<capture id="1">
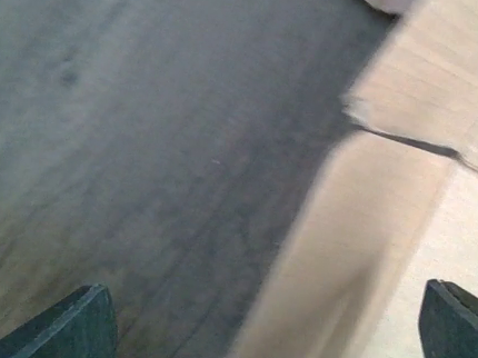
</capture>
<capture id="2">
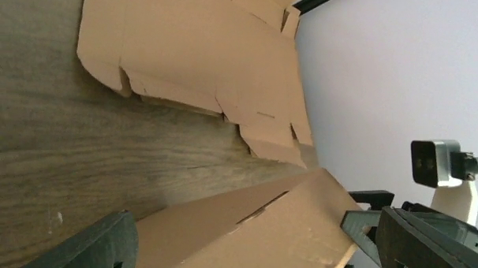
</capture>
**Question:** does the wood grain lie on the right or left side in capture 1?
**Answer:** left

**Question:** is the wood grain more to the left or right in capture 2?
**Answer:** left

